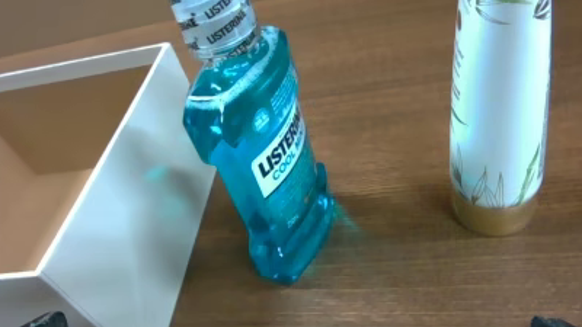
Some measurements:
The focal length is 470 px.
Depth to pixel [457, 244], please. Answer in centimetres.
about 27.0 cm

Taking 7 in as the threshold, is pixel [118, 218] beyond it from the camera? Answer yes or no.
yes

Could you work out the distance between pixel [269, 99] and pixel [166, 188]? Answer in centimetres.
about 11.4 cm

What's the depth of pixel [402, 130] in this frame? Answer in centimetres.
about 35.5 cm

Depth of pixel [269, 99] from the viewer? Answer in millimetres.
about 219 mm

